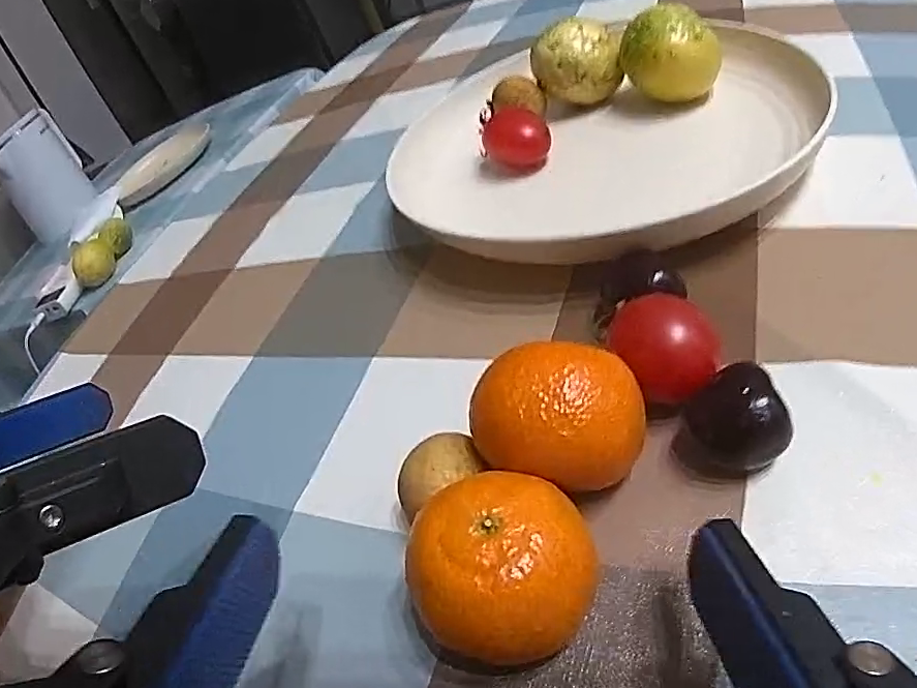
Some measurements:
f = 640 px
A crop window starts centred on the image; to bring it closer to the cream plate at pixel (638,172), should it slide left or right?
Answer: right
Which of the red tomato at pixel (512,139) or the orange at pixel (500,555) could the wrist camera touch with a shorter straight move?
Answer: the orange
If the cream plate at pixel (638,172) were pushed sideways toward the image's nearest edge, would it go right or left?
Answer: right
